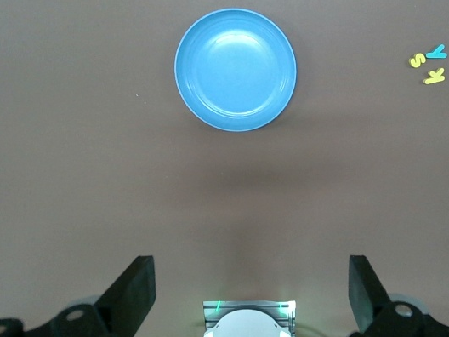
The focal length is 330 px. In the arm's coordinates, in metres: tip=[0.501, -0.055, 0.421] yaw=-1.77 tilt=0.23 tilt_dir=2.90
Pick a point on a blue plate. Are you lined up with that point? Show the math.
Blue plate: pixel (234, 59)
Going straight down, the gripper lands at: (269, 98)
Error right in the picture: about -0.057 m
Error up in the picture: about 0.065 m
Picture right, in the arm's axes = (cos(yaw), sin(yaw)) = (cos(-1.77), sin(-1.77)) = (-0.198, -0.980)
Picture up, in the arm's axes = (-sin(yaw), cos(yaw)) = (0.980, -0.198)
Move = error right * picture right + error up * picture up = -0.057 * (-0.198, -0.980) + 0.065 * (0.980, -0.198) = (0.075, 0.043) m
New position = tip + move = (0.501, -0.055) + (0.075, 0.043) = (0.576, -0.012) m
Distance to move = sqrt(0.075^2 + 0.043^2) = 0.086 m
Lined up (within 0.02 m)? 0.086 >= 0.02, so no
